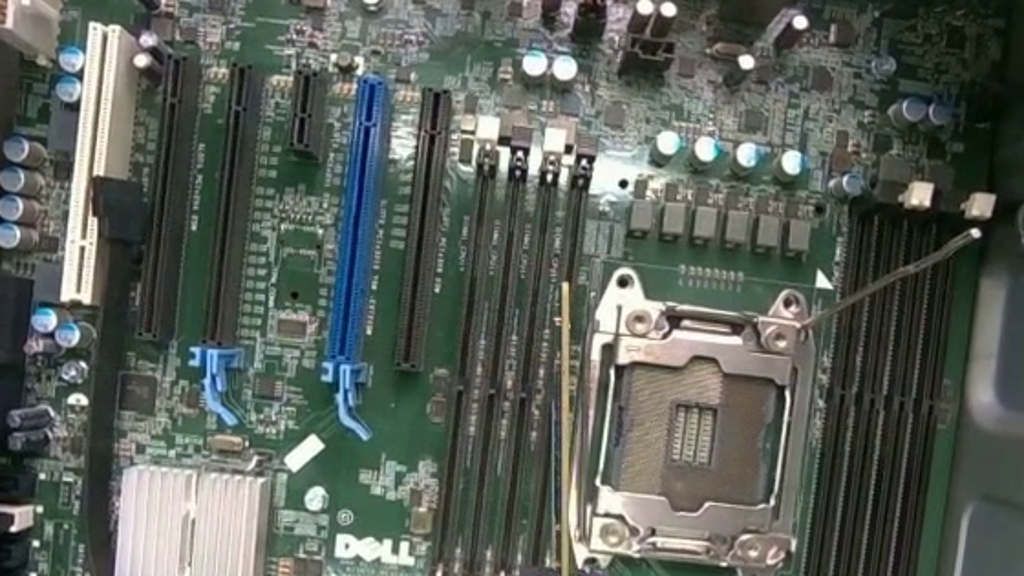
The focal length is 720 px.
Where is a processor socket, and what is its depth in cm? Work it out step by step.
Position in the image: (693, 412)
Edge pixels: (676, 560), (709, 310)
Apparent size = √((709 − 676)² + (560 − 310)²) = 252 px
Real size ≈ 8.3 cm
Distance = focal length × real size / apparent size = 720 × 8.3 / 252 = 23.7 cm
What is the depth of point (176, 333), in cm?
23.5
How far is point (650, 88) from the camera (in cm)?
23.8
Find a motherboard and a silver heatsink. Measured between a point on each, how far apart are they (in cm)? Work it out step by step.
Motherboard: at (500, 238), depth ≈ 23.5 cm
Silver heatsink: at (191, 536), depth ≈ 23.1 cm
Offset in the image plane ≈ 13.9 cm
Depth offset = 23.5 − 23.1 = 0.4 cm
Distance = √(offset in the image plane² + depth offset²) = √(13.9² + 0.4²) = 13.9 cm
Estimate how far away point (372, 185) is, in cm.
22.7
